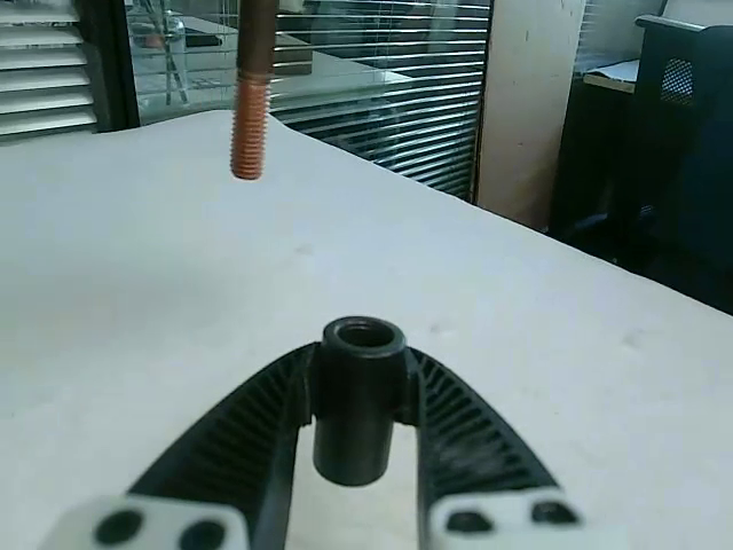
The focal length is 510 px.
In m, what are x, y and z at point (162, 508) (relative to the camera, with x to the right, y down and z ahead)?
(-0.031, 0.034, 0.075)

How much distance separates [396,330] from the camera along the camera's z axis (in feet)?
0.429

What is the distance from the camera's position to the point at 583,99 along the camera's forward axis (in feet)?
5.611

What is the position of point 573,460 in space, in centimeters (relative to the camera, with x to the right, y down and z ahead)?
(10.1, 9.5, 26.7)

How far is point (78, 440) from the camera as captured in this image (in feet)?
0.807

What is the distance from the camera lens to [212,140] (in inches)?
24.12

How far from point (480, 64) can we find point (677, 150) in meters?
0.873

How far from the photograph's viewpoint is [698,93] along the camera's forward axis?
18.91 inches

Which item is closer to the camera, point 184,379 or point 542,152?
point 184,379

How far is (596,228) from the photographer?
2.518 ft

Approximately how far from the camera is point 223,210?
46.6cm

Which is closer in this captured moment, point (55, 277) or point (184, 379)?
point (184, 379)

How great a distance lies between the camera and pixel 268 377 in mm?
117

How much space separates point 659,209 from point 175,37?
66.7 cm

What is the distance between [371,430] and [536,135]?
1.572m

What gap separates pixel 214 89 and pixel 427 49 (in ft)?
1.733

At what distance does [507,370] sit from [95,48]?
64.1 cm

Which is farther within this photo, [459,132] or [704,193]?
[459,132]

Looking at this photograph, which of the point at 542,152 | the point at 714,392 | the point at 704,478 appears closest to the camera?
the point at 704,478

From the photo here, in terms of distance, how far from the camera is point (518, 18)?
126.7 centimetres

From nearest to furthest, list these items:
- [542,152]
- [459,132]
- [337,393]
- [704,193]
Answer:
1. [337,393]
2. [704,193]
3. [459,132]
4. [542,152]

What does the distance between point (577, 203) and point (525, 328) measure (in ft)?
5.664

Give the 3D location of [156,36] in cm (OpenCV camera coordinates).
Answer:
(-30.7, -33.3, 72.2)
